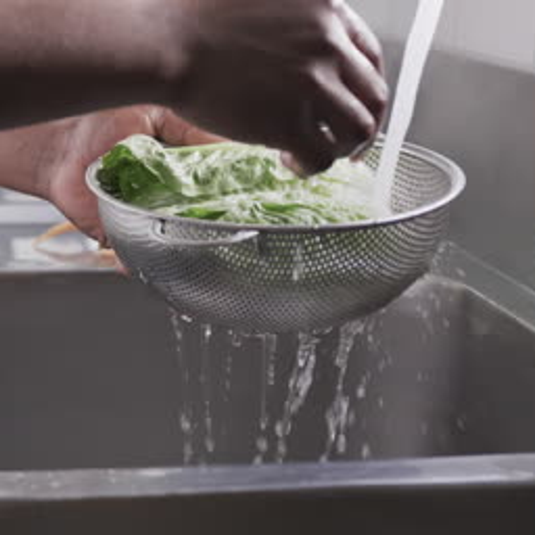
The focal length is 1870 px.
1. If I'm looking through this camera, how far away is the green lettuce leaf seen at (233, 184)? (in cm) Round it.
about 110cm
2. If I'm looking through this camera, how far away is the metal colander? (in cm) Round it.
about 99cm
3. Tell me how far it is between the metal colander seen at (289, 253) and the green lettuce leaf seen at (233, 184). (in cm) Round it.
about 12cm
